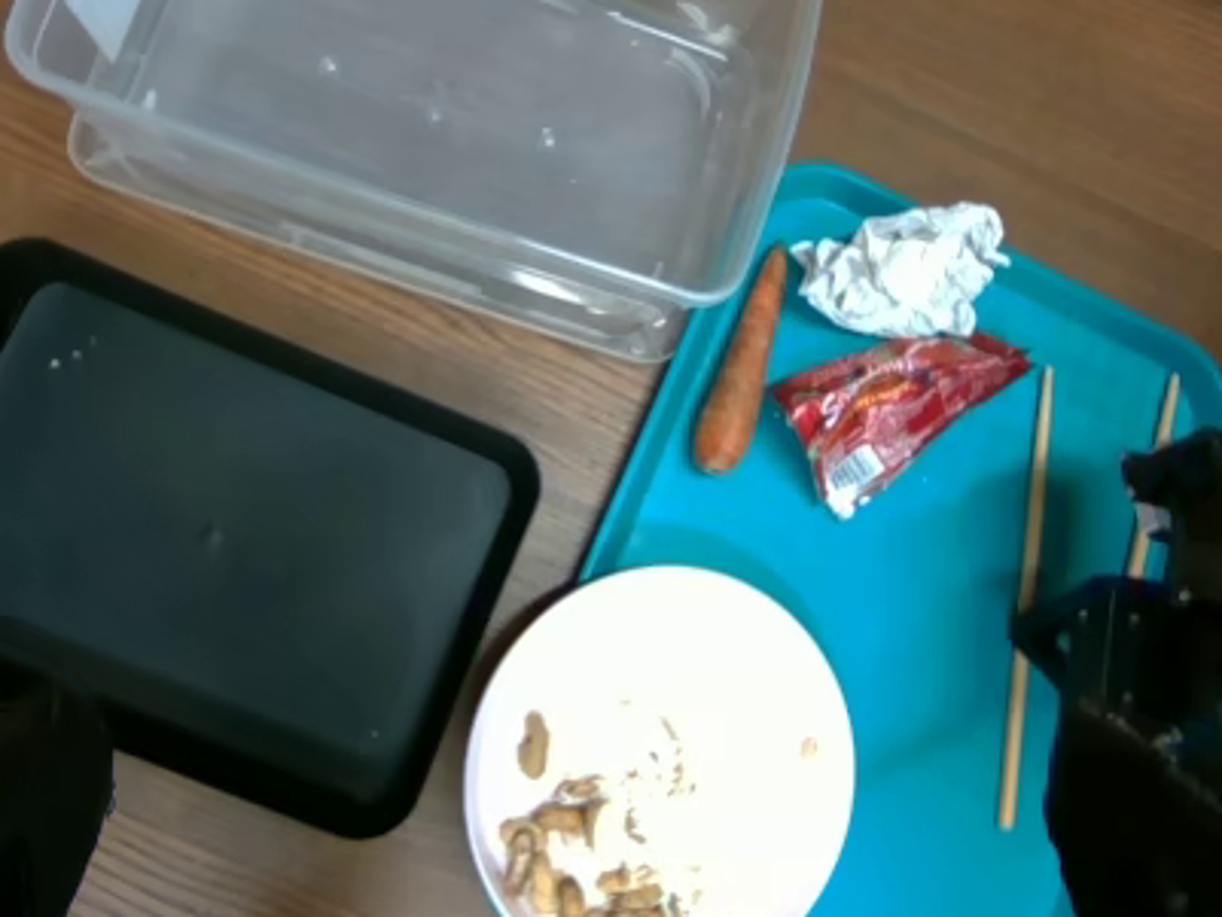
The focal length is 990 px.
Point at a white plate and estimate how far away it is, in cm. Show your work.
Position in the image: (662, 644)
Opposite edges: (470, 749), (851, 749)
Size in the image = 851 - 470 = 381 px
Physical size ≈ 18.1 cm
Depth = focal length · physical size / size in the image = 990 · 18.1 / 381 = 47.0 cm
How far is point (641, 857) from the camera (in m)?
0.448
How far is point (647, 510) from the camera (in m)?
0.496
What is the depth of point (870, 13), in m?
0.568
